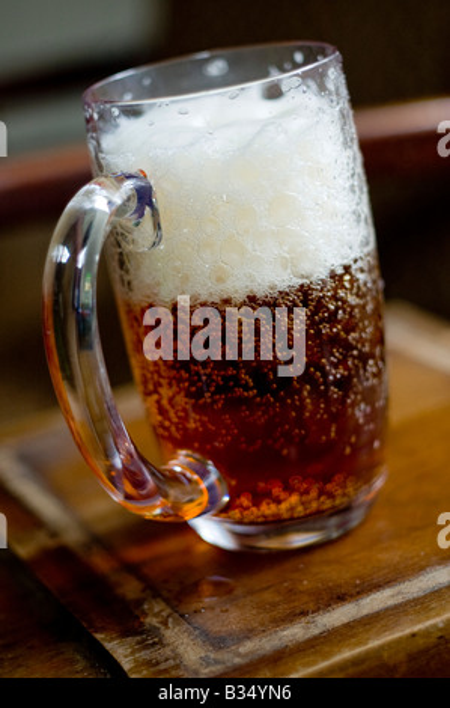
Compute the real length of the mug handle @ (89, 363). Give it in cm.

I'd put the mug handle @ (89, 363) at 9.3 cm.

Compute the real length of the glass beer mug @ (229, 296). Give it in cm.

I'd put the glass beer mug @ (229, 296) at 14.8 cm.

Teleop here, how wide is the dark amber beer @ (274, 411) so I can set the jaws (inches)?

Maybe 2.9 in.

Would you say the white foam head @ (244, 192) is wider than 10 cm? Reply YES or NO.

NO

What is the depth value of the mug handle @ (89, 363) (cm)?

40.8 cm or so.

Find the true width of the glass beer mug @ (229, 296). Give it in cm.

I'd put it at 10.1 cm.

